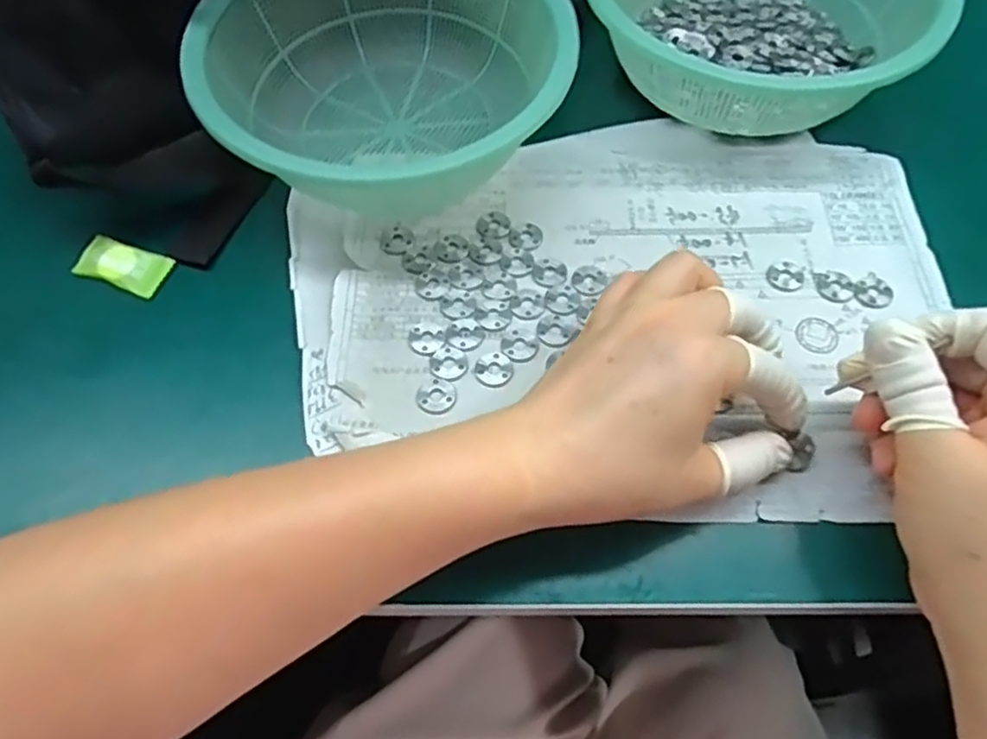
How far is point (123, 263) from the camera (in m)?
0.339
